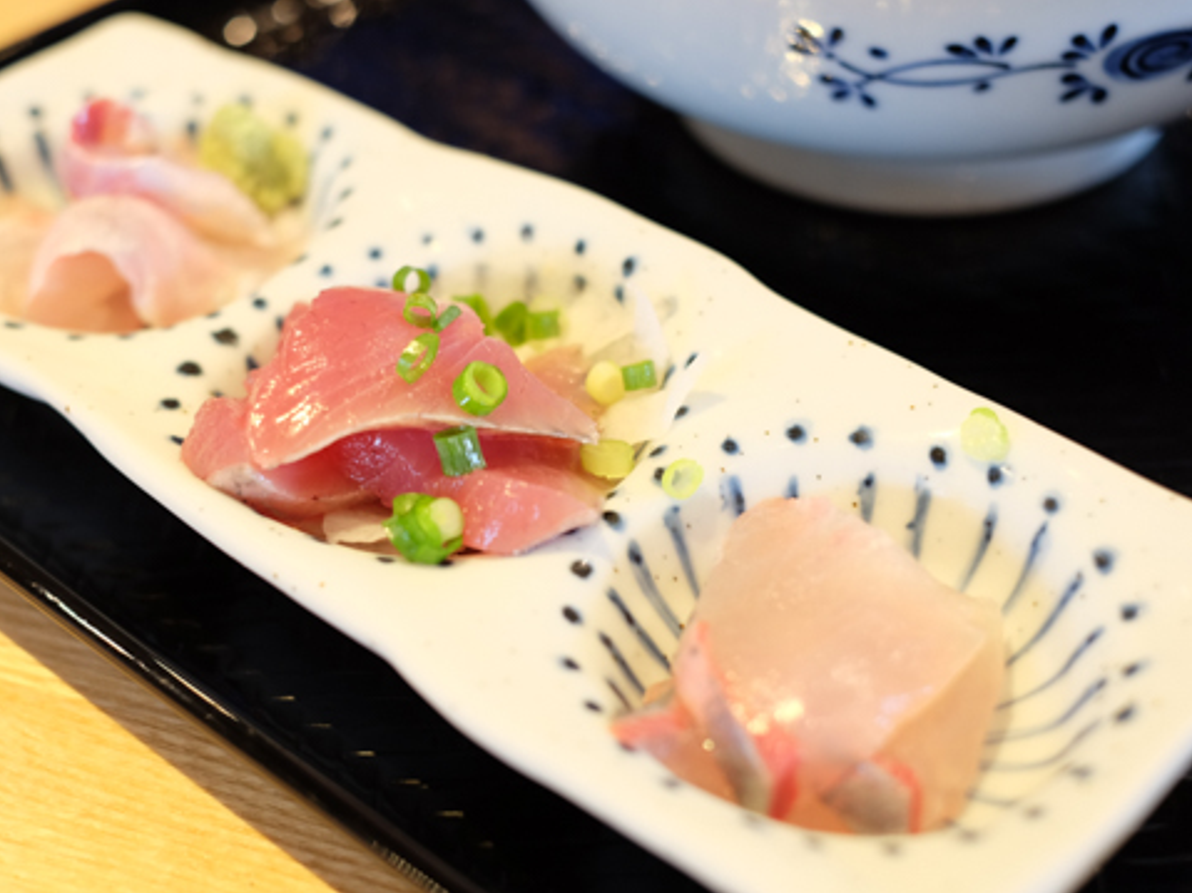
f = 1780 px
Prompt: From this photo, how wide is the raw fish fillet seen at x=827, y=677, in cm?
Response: approximately 3.6 cm

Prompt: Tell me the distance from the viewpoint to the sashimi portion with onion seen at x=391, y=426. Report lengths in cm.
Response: approximately 23.7 cm

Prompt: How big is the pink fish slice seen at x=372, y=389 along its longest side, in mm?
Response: approximately 46 mm

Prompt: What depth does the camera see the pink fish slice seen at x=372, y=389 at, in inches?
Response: approximately 9.3 in

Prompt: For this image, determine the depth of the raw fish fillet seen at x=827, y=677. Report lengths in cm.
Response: approximately 21.3 cm

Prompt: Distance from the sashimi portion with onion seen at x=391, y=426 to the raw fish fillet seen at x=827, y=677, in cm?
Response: approximately 6.6 cm

